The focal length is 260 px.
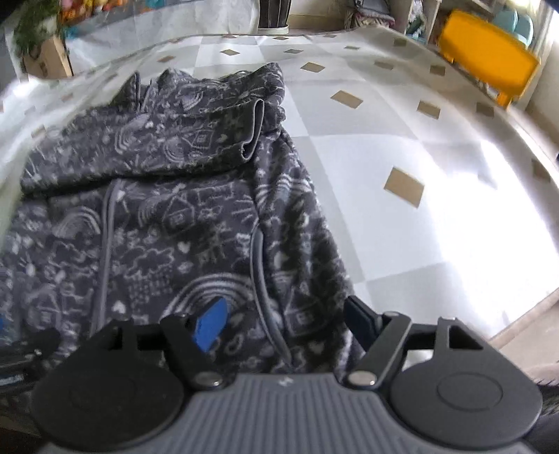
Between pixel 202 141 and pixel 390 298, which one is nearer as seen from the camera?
pixel 390 298

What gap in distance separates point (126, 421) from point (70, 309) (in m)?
0.195

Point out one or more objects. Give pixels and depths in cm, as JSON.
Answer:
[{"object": "jacket", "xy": [174, 217], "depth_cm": 21.0}]

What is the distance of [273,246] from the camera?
0.203 m

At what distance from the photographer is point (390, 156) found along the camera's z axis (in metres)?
0.284

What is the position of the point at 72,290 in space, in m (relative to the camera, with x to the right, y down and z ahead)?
(-0.186, 0.043, 0.170)

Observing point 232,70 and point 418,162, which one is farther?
point 232,70

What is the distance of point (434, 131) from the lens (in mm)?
338

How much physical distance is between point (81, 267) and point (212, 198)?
14.2cm

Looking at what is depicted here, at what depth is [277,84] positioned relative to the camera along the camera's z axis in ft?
0.998

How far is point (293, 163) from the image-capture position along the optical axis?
0.247 m

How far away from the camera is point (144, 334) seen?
7.8cm

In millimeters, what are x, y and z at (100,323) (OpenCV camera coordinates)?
(-144, 64, 159)

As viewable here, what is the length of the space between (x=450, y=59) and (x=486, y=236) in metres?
0.588

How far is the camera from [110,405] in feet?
0.130

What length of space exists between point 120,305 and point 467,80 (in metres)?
0.770

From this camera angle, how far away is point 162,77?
34.6 cm

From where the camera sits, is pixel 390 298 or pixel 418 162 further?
pixel 418 162
